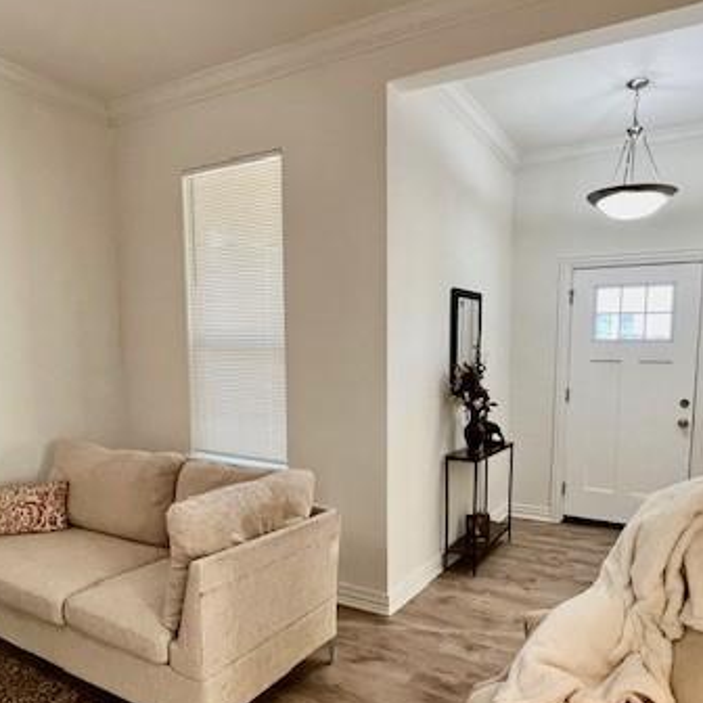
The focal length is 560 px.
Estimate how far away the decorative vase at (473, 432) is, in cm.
357.7
